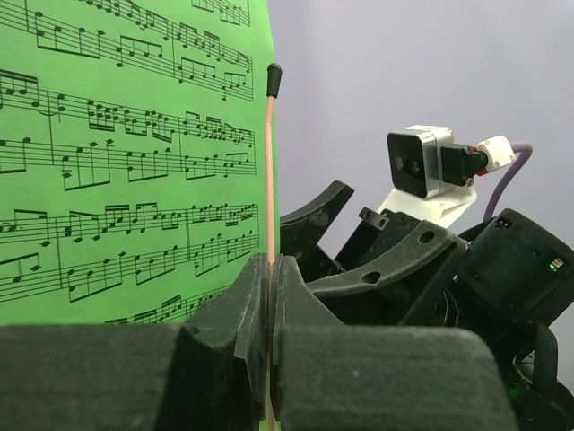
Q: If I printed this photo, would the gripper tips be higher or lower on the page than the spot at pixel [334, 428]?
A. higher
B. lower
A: A
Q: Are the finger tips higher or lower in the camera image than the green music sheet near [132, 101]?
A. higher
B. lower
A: B
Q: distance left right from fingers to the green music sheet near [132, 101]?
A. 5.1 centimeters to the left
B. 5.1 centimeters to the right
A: A
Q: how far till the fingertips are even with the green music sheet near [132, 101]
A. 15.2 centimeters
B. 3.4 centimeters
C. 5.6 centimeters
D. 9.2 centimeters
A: B
